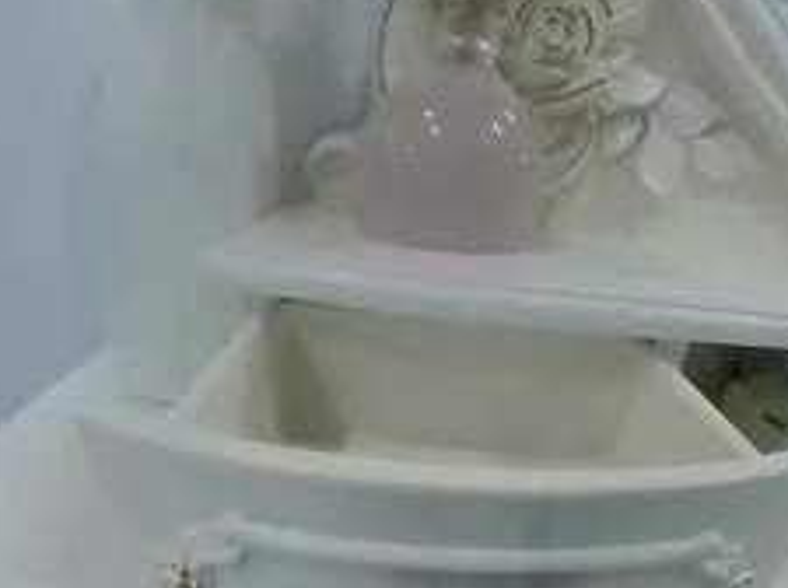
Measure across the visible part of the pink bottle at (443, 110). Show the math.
Real span ~ 5.9 cm
Edge pixels: (372, 110), (523, 110)
Apparent span = 523 - 372 = 151 px
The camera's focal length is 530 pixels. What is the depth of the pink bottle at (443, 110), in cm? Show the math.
Depth = focal length * real span / apparent span = 530 * 5.9 / 151 = 20.7 cm
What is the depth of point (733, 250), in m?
0.299
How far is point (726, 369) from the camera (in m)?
0.292
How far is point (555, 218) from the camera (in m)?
0.285
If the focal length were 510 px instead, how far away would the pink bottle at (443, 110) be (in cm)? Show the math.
Depth = focal length * real span / apparent span = 510 * 5.9 / 151 = 19.9 cm
